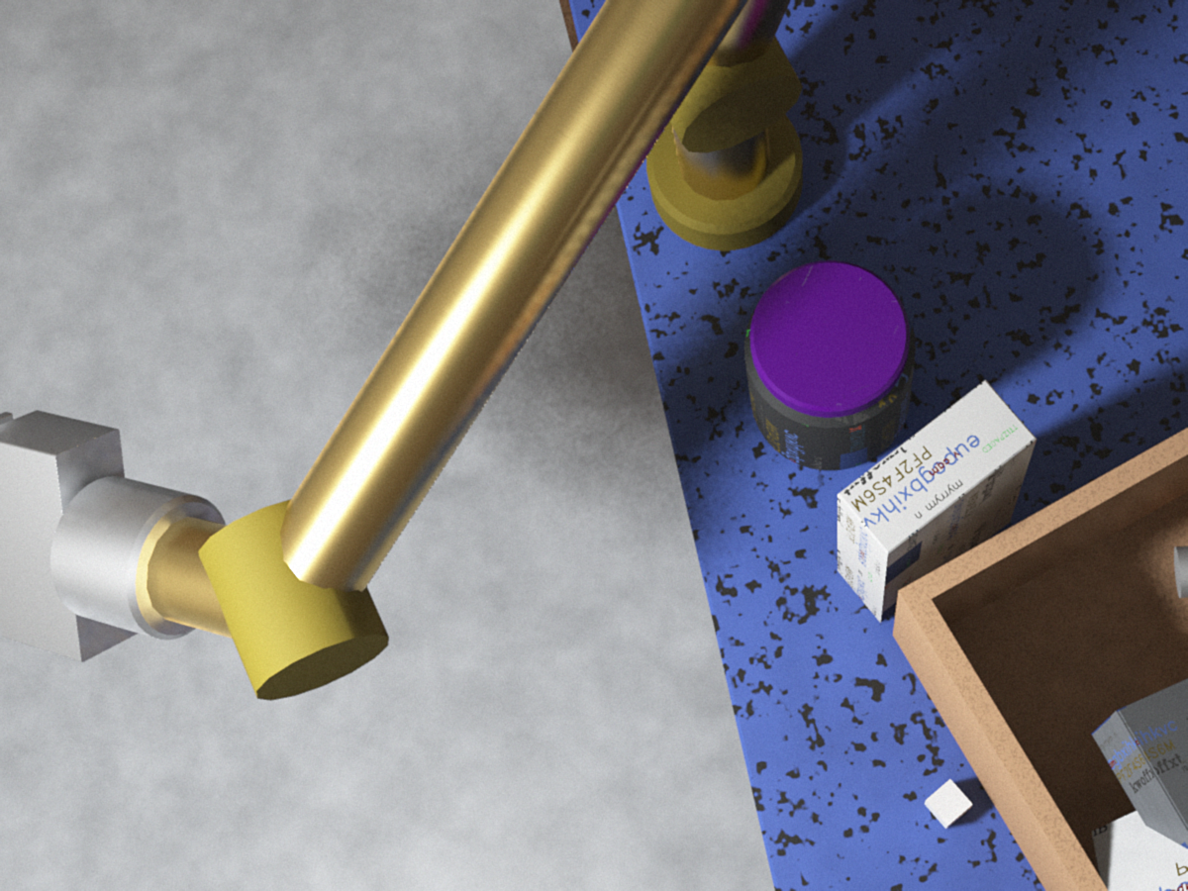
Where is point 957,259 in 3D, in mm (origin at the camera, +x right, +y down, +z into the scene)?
(205, -105, 1284)

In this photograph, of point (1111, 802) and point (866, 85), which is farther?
point (866, 85)

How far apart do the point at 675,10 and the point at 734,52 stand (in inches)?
6.00

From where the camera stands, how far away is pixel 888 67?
1319mm

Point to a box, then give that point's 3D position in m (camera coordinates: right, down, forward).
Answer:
[932, 498], at (0.159, 0.025, 1.073)

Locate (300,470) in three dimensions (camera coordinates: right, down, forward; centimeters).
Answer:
(-26.7, 2.3, 207.5)

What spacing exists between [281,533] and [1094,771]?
1.495ft

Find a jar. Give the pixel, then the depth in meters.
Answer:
(830, 364), 1.157 meters

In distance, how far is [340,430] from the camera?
1.031 m

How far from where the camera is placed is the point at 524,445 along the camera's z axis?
206.0 cm

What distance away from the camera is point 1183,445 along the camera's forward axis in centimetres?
112.1

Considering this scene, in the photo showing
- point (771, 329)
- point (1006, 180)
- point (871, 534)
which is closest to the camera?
point (871, 534)

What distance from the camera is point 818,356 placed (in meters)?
1.159

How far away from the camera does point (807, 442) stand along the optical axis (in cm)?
120.3

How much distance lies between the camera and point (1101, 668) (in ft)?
3.980

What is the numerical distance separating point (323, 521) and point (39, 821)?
1095 mm

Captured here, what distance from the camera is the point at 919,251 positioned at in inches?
50.69

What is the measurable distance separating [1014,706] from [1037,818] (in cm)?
13.7

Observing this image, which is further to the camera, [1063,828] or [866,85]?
[866,85]
